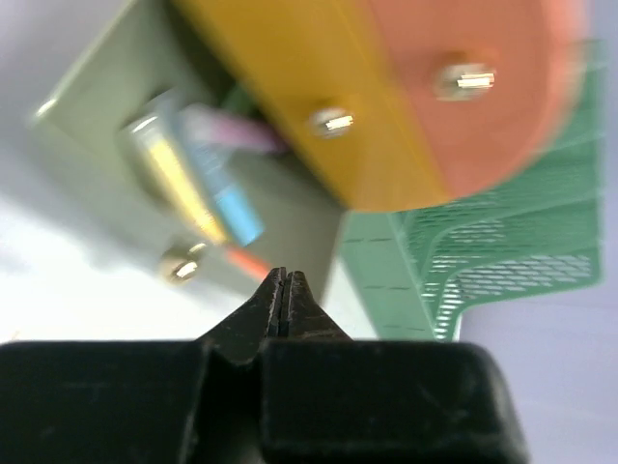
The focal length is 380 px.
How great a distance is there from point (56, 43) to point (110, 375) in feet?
0.904

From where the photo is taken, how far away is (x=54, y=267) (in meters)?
0.227

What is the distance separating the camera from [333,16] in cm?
17.8

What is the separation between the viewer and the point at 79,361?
0.033 meters

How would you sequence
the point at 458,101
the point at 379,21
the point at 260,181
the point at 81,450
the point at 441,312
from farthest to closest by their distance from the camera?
the point at 441,312, the point at 260,181, the point at 458,101, the point at 379,21, the point at 81,450

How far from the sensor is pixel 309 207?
0.327 meters

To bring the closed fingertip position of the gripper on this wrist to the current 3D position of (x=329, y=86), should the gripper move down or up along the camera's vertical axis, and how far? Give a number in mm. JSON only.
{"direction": "up", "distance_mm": 100}

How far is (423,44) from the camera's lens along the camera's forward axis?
7.04 inches

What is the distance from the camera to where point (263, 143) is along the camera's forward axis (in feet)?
0.996

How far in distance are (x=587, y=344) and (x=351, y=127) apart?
2.978 feet

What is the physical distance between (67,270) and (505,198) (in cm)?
61.0

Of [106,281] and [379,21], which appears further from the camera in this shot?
[106,281]

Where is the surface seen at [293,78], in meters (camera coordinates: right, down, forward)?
(-0.005, -0.089, 0.214)

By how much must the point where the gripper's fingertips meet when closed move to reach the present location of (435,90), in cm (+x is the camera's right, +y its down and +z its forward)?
(7.5, -9.3, 4.8)

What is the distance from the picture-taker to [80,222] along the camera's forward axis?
240 mm

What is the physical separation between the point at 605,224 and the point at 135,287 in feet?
2.503

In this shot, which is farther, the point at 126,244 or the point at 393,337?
the point at 393,337

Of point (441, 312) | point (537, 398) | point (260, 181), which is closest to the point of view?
point (260, 181)

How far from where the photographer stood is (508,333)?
0.932 metres

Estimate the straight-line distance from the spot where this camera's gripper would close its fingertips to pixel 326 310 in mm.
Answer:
317

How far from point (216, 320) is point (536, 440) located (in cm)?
81.1

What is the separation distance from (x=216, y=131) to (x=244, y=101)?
0.171 ft

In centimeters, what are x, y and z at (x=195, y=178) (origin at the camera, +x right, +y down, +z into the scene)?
(-7.4, -4.0, 26.2)

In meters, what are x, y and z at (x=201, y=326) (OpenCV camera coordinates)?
(-0.082, 0.074, 0.310)

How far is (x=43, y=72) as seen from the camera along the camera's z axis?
0.744ft

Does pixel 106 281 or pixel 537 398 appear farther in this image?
pixel 537 398

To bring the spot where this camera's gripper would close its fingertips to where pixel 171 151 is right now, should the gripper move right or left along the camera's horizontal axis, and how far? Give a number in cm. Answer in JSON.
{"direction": "left", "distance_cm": 8.0}
